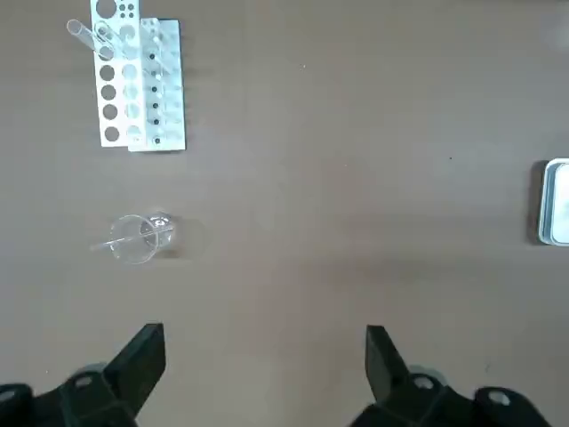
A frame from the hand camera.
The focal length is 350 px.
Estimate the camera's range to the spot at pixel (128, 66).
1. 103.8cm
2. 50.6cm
2.
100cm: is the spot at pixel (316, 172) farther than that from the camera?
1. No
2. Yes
1.
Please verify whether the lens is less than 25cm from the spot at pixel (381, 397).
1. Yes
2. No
1.
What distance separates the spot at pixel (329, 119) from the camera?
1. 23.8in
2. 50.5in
1.
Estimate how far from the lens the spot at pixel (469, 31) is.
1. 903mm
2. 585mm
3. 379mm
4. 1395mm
2.
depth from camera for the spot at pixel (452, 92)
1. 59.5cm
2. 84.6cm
1.
